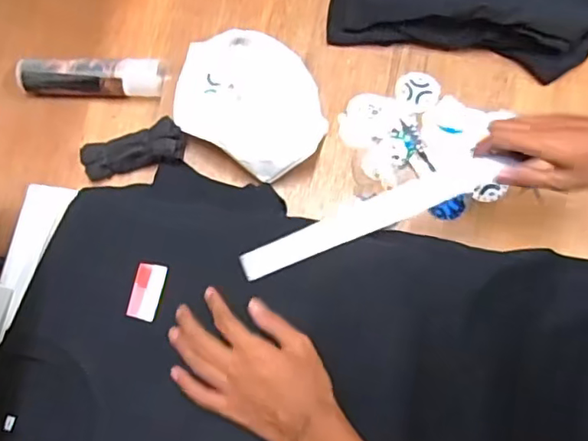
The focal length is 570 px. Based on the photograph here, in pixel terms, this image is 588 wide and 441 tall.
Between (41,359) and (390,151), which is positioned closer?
(41,359)

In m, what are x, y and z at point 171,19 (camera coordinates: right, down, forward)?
(-0.170, -0.278, 0.787)

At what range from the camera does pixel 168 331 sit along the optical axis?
559 mm

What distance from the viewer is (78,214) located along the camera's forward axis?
1.929 ft

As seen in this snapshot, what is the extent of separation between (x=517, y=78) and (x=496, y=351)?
0.36 metres

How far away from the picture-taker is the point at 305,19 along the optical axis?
78.5cm

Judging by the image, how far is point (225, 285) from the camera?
57.8 centimetres

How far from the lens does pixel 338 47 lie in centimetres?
76.8

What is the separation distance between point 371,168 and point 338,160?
4.5 cm

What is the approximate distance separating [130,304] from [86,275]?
52mm

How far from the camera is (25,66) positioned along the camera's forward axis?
2.385 ft

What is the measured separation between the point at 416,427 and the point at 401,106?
0.40 metres

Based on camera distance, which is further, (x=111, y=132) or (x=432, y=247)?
(x=111, y=132)

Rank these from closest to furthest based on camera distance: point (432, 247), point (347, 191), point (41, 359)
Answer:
point (41, 359), point (432, 247), point (347, 191)

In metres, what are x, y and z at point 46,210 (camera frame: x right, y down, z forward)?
(-0.276, -0.012, 0.634)

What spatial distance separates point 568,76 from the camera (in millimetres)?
746

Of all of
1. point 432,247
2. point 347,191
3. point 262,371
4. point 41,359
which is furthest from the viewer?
point 347,191

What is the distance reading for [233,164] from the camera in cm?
71.5

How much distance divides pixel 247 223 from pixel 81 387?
233mm

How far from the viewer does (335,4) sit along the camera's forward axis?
776 millimetres

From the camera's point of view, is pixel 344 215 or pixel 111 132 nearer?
pixel 344 215

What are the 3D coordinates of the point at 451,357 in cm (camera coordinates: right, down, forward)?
(18.7, 16.2, 67.5)

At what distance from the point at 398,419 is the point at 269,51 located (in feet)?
1.56
